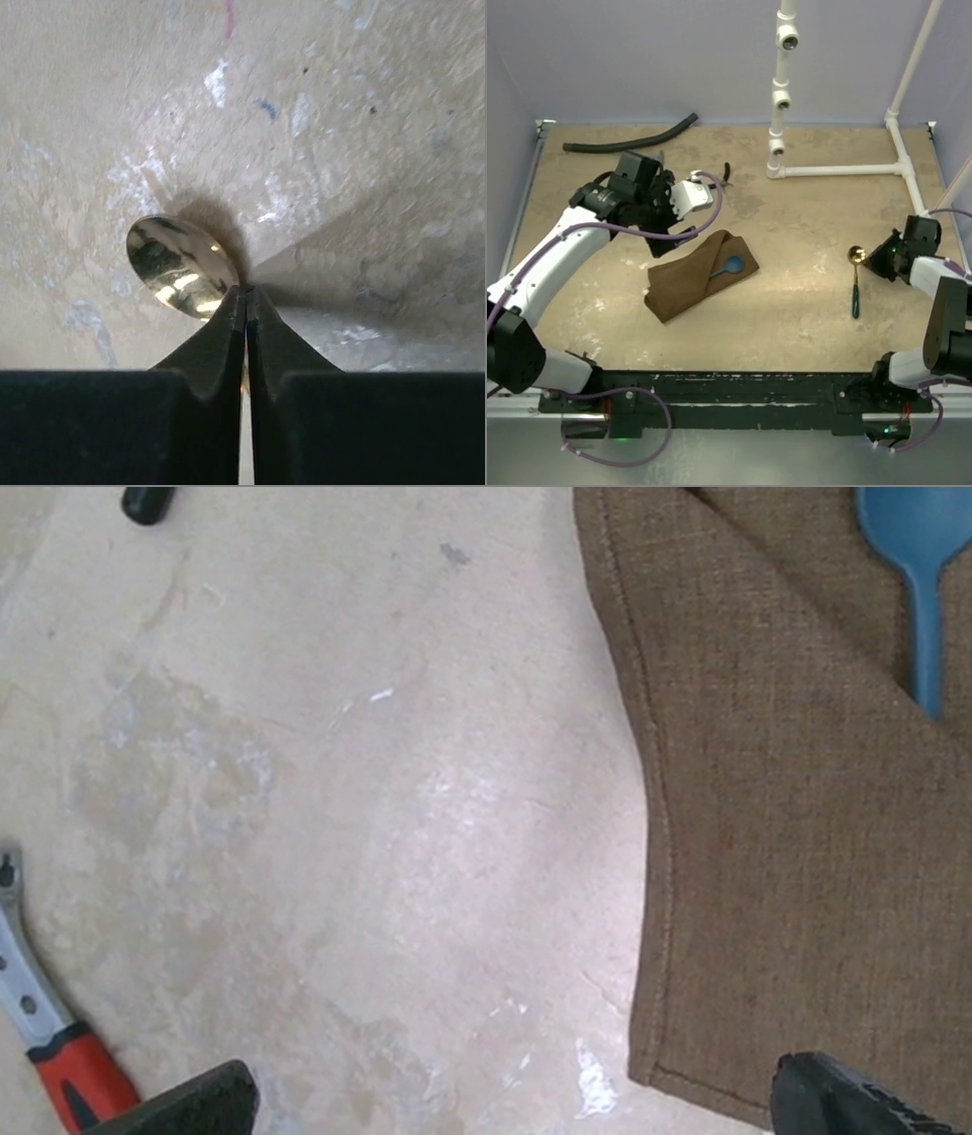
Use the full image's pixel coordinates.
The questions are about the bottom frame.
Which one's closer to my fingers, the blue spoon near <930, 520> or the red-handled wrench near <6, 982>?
the blue spoon
